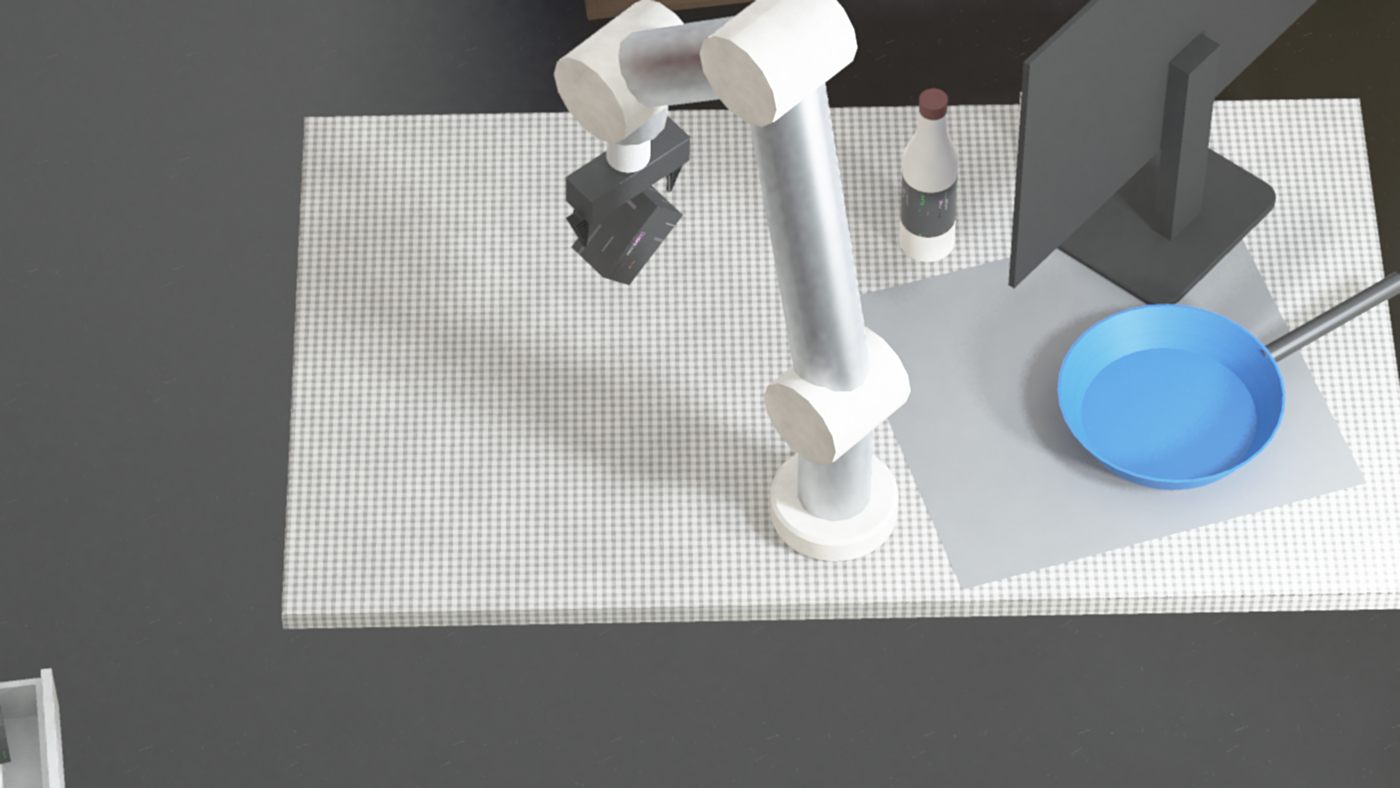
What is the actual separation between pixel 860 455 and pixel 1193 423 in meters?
0.407

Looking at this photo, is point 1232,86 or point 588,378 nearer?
point 588,378

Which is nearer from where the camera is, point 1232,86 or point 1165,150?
point 1165,150

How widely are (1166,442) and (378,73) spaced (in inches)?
69.21

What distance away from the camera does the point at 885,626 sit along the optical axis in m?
5.828

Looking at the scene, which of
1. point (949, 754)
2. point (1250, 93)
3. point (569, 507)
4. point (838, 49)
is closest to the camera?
point (838, 49)

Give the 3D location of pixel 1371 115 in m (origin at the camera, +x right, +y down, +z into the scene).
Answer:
(0.901, -0.374, 6.346)

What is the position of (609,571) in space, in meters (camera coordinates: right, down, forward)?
(-0.094, 0.184, 4.900)

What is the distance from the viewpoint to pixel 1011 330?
509.5cm

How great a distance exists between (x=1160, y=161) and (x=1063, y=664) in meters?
0.920

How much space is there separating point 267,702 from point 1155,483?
4.380ft

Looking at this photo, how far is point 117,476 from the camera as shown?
5.981 metres

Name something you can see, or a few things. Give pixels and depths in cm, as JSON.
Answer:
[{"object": "bottle", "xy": [929, 183], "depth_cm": 505.6}, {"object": "monitor", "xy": [1138, 142], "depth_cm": 500.8}]

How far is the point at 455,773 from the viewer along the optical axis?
5.697 m

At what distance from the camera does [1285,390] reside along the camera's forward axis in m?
5.042

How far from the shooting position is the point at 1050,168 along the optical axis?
4.856 meters

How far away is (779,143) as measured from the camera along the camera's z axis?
4.508m

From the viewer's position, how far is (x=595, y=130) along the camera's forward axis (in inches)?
185.32
